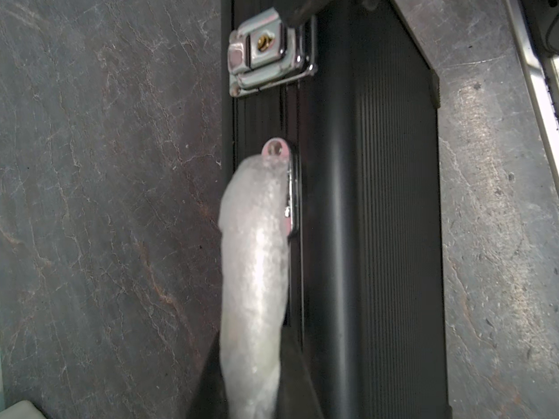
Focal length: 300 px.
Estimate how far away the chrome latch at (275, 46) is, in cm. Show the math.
Physical size ≈ 3.7 cm
Edge pixels: (227, 61), (315, 34)
Size in pixels = √((315 - 227)² + (61 - 34)²) = 92 px
Depth = focal length × physical size / size in pixels = 300 × 3.7 / 92 = 12.1 cm
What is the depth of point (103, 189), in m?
0.403
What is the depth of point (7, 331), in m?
0.444
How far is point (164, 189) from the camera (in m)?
0.374
